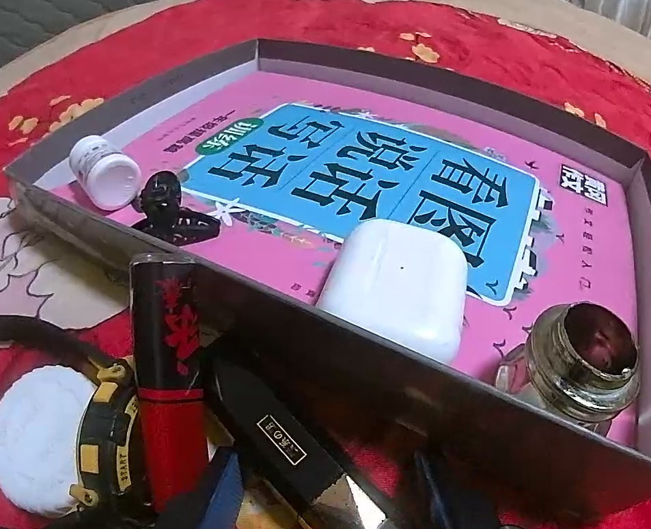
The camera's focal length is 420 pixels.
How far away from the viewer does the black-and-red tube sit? about 3.7 in
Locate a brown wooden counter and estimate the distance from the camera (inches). not in the image
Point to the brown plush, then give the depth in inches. not in this picture
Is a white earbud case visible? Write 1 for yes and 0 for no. 1
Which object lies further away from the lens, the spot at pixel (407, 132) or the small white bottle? the spot at pixel (407, 132)
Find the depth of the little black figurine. about 6.2 in
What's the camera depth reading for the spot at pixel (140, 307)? about 3.8 in
